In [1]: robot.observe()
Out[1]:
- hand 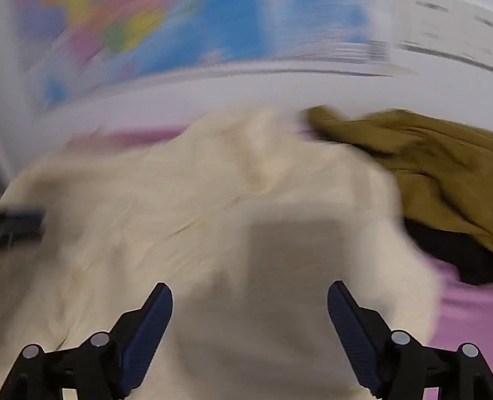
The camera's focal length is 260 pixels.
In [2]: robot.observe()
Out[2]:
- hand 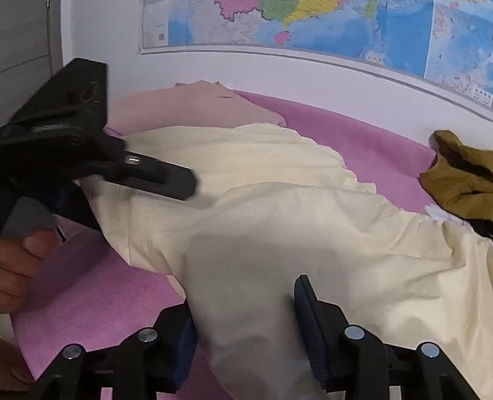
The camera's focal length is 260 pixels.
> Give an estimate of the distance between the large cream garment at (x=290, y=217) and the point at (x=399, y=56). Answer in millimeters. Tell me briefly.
Approximately 407mm.
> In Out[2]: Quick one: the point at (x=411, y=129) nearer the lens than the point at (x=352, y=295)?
Nope.
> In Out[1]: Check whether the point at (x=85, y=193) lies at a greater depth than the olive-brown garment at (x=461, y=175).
Yep.
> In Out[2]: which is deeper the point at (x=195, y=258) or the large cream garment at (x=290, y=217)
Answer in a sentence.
The large cream garment at (x=290, y=217) is further.
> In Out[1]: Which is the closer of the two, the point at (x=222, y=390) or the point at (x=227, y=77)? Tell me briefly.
Should be the point at (x=222, y=390).
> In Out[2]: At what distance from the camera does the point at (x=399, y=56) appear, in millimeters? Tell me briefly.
Estimated at 366mm.
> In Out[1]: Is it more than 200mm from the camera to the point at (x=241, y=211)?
Yep.
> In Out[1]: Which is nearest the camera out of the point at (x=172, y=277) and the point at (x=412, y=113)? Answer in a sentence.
The point at (x=172, y=277) sits closer.
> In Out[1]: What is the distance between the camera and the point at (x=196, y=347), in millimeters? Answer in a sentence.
It's 182mm away.
